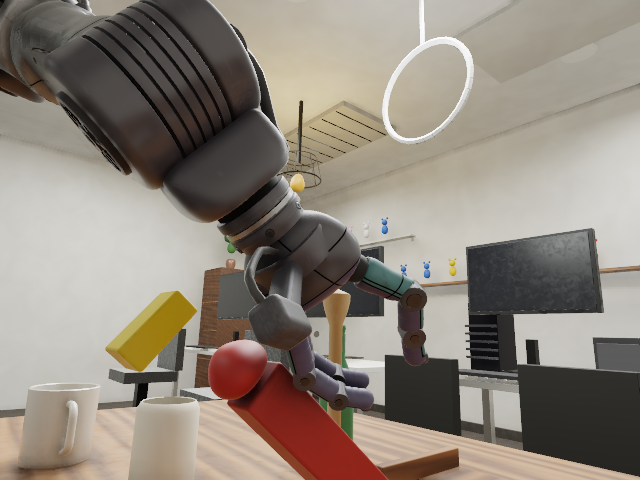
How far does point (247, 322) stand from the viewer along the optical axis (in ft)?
20.361

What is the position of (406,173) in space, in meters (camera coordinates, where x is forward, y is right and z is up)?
(5.732, 1.176, 0.904)

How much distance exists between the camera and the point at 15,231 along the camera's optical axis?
16.792 ft

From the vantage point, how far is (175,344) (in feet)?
13.941

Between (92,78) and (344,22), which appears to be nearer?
(92,78)

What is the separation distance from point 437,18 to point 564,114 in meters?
2.015

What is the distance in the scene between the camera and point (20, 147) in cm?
528.1

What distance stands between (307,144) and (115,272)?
3.174m

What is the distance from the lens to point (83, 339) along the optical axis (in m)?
5.411

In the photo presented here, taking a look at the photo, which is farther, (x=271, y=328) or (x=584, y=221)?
(x=584, y=221)

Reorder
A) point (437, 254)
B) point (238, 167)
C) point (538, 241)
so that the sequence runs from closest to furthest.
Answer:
point (238, 167)
point (538, 241)
point (437, 254)

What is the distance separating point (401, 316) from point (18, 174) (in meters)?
6.332

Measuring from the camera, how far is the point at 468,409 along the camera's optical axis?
14.822ft

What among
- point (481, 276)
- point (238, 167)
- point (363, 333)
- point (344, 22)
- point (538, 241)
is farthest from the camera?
point (363, 333)

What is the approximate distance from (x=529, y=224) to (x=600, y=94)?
1.354 m

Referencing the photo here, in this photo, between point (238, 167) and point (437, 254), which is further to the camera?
point (437, 254)

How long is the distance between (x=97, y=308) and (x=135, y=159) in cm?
620.3

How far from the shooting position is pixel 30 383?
4991 mm

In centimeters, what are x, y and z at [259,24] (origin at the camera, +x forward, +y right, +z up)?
(319.5, -45.8, 163.2)

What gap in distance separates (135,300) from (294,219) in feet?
20.714

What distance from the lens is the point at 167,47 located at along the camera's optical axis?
14.6 centimetres

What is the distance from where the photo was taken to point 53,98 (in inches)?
10.32

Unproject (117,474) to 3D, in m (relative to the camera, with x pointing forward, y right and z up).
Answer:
(0.604, -0.290, -0.336)
